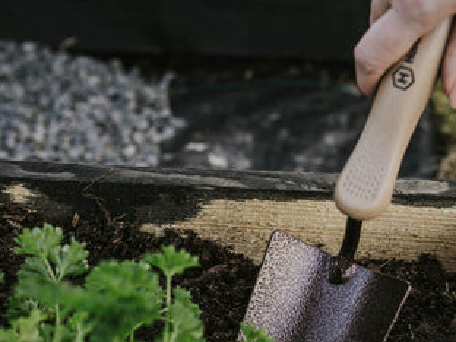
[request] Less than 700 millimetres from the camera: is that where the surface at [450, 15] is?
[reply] yes
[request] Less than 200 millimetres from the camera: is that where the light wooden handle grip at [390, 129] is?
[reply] no
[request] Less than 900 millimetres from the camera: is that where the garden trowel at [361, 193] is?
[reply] yes
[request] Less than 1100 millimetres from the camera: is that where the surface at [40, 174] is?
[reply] yes
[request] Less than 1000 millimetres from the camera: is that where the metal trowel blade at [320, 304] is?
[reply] yes
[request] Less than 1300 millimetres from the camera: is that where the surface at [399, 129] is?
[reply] yes
